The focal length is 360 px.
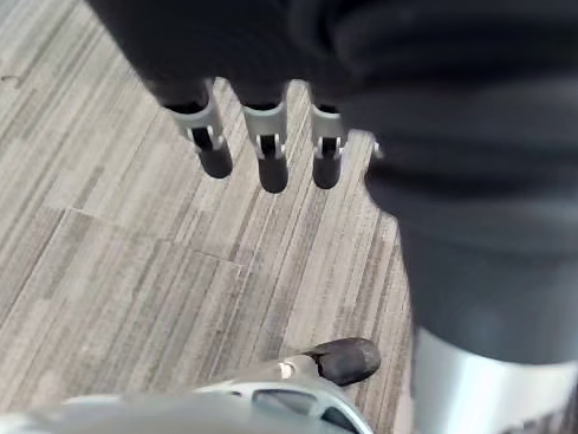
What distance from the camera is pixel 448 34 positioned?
43 mm

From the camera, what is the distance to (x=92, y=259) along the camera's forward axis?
1.863 ft

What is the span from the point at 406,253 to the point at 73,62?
0.819 metres

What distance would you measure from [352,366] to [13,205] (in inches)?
23.01

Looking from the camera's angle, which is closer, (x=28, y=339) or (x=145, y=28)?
(x=145, y=28)

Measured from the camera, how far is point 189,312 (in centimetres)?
54.3

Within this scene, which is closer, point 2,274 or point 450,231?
point 450,231

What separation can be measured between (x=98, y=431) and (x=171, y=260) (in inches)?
19.27

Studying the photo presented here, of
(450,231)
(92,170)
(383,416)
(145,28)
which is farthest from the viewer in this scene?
(92,170)

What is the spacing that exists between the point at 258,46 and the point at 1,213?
682mm

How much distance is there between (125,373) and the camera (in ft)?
1.682

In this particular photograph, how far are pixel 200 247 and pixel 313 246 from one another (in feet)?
0.600

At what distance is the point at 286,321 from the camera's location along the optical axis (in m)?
0.540

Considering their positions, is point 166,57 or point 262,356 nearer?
point 166,57

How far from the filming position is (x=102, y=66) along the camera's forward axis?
69.7 centimetres

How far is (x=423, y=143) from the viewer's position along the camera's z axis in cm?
4.9

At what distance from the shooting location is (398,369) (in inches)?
20.31

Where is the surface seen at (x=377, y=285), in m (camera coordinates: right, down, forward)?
(0.142, 0.111, 0.562)

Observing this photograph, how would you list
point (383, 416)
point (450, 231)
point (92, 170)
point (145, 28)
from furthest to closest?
point (92, 170)
point (383, 416)
point (145, 28)
point (450, 231)

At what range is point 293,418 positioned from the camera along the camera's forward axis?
115mm

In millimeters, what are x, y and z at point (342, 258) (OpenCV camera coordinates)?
(87, 69, 578)

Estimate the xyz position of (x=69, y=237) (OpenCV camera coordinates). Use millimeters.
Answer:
(-343, 33, 578)

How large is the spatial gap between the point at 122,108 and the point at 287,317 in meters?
0.471
